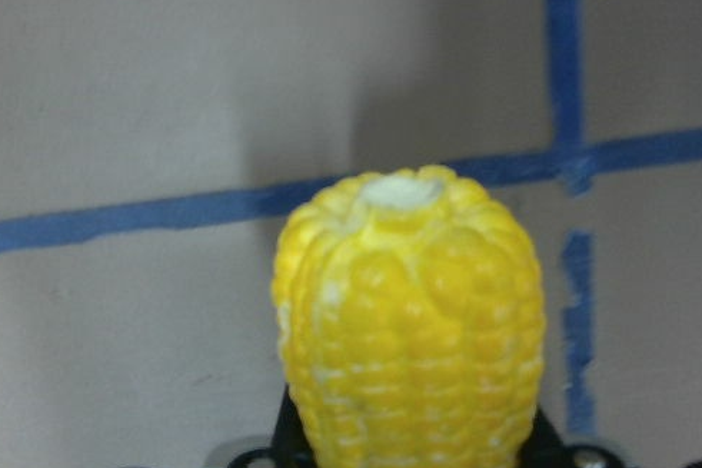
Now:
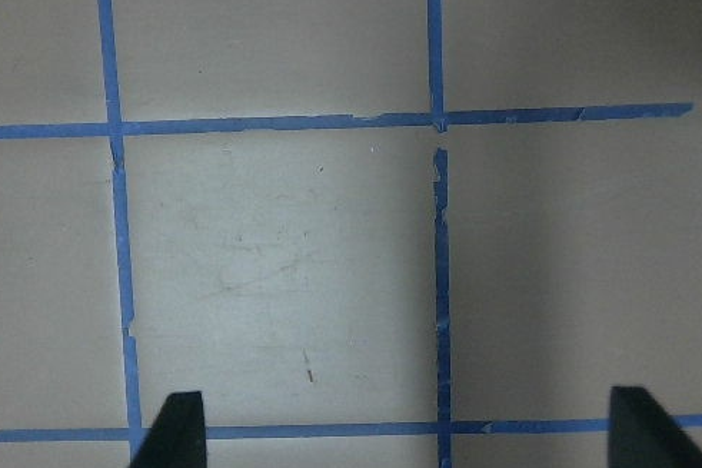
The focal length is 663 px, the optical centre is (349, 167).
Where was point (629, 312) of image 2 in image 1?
out of view
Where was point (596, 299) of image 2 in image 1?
out of view
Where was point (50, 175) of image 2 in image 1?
out of view
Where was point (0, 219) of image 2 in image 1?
out of view
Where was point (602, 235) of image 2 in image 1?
out of view
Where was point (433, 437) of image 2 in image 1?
out of view
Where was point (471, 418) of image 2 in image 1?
out of view
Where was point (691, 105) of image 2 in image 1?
out of view
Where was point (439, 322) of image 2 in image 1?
out of view
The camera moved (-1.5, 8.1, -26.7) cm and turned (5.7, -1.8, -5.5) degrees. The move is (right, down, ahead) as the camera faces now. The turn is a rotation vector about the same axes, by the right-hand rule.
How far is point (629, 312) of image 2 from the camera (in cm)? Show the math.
Same point in image 1: out of view, so can't triangulate
Depth: about 49.9 cm
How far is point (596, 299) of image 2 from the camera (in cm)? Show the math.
Same point in image 1: out of view, so can't triangulate
Depth: about 49.9 cm
